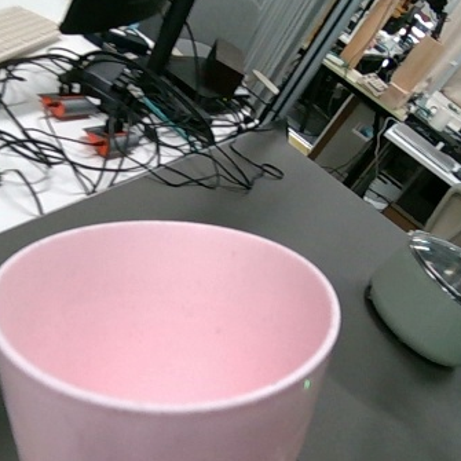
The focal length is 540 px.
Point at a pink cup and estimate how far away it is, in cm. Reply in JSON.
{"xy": [161, 348], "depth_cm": 14.6}
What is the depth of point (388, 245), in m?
1.296
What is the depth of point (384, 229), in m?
1.369
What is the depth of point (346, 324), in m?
0.924
